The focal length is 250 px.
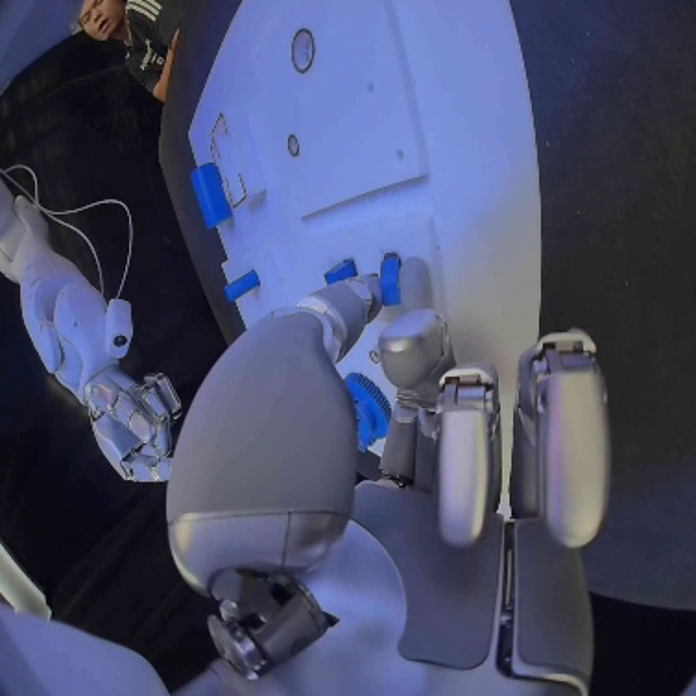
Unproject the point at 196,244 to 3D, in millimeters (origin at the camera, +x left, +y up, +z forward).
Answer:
(348, 184, 500)

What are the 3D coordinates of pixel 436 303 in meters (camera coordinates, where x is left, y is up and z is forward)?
(-0.052, 0.021, 0.141)

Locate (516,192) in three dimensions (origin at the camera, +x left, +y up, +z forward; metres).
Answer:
(-0.073, 0.055, 0.087)

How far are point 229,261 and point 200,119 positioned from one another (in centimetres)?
16.8

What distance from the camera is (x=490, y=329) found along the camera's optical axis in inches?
5.06

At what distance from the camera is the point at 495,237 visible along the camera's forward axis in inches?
4.08

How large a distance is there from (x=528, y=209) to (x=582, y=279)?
0.124ft

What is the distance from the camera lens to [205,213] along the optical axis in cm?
25.9

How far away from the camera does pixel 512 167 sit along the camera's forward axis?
0.08m

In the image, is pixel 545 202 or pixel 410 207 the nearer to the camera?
pixel 545 202

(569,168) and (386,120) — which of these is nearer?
(569,168)

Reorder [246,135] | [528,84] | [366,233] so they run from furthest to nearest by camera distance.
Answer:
[246,135] → [366,233] → [528,84]

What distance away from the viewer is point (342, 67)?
0.10 metres

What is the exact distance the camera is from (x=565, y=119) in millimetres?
59

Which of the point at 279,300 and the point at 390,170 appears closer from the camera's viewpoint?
the point at 390,170

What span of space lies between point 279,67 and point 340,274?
0.13 m

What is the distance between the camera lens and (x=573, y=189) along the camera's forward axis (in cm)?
7.0

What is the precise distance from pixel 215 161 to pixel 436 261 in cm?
26.5

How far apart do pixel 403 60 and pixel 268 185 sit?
0.503ft

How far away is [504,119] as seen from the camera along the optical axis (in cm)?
7.5

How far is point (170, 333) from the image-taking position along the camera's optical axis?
0.86m

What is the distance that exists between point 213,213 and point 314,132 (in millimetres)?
186

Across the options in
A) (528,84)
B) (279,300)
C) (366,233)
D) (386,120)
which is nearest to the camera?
(528,84)
